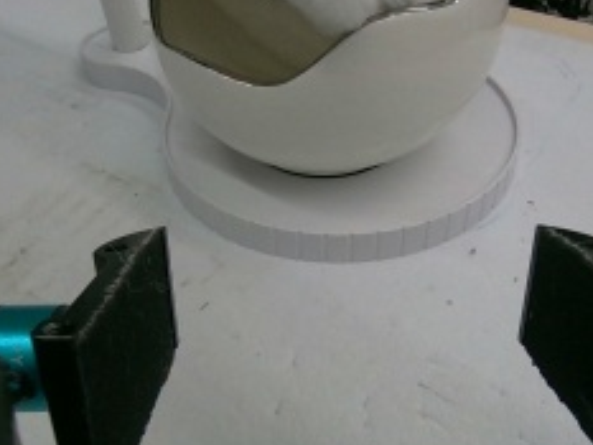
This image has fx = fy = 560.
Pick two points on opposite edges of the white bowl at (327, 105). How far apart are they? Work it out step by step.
Actual size ≈ 11.5 cm
Edge pixels: (169, 82), (484, 82)
Size in the image = 484 - 169 = 315 px
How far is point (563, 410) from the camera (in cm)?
17.5
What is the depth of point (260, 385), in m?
0.186
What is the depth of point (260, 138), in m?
0.199
